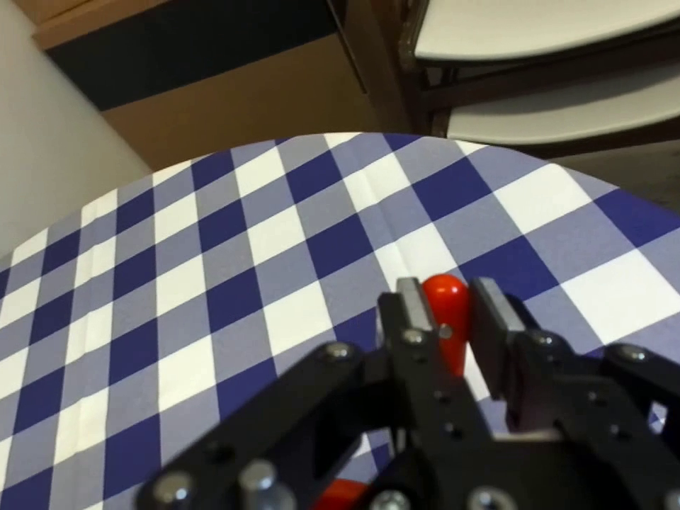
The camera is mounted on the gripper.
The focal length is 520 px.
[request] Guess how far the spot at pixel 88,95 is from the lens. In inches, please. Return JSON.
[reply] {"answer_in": 39.4}
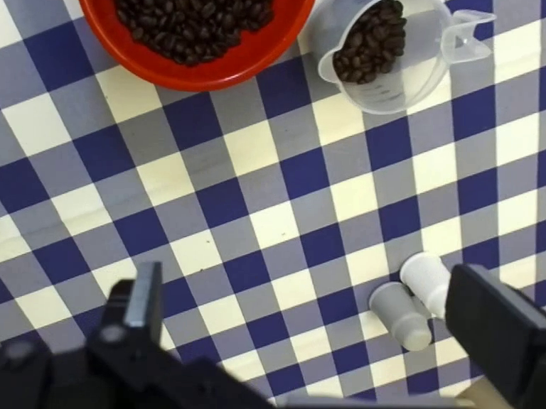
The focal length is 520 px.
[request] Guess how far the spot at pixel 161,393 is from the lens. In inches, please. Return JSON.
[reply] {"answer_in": 3.5}
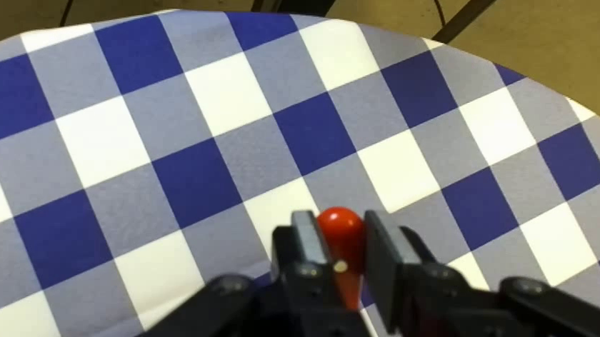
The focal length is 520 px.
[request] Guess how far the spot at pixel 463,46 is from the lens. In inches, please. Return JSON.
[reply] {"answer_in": 52.4}
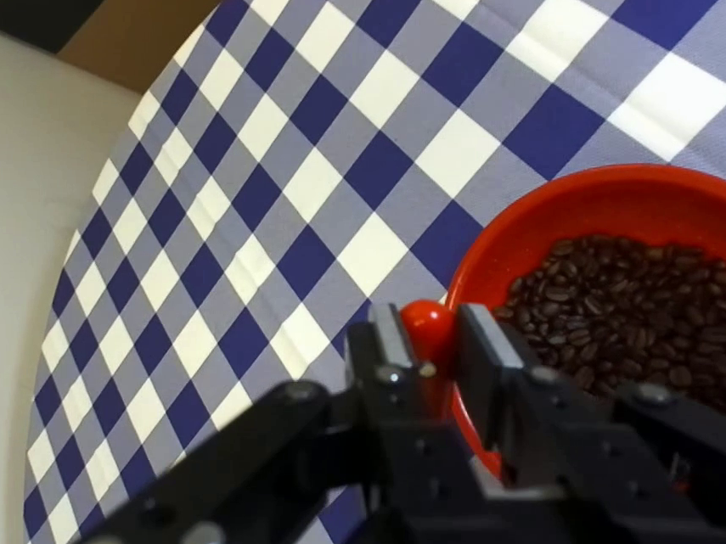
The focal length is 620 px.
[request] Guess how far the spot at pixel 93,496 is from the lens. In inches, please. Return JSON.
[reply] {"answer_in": 22.4}
